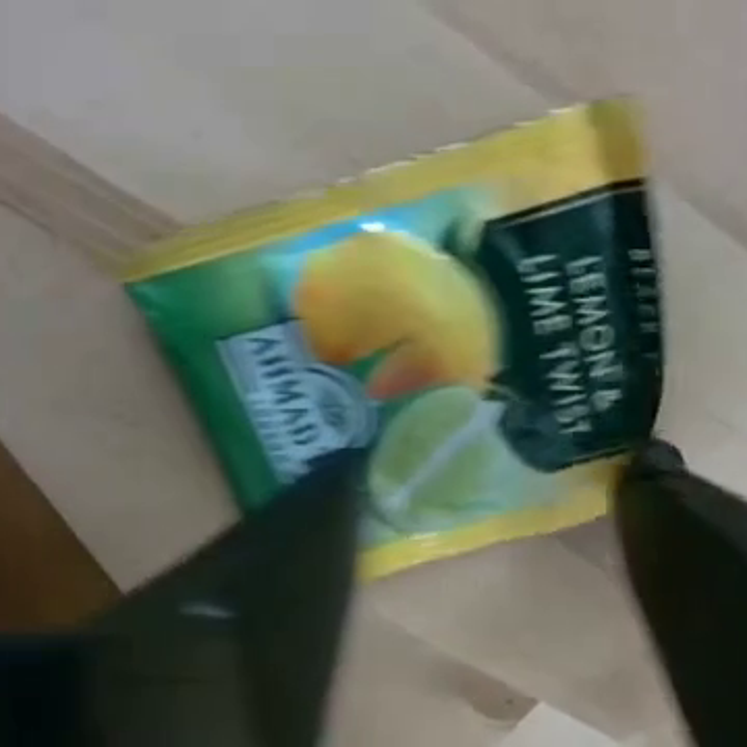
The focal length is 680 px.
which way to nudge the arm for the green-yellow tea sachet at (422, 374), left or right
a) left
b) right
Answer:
a
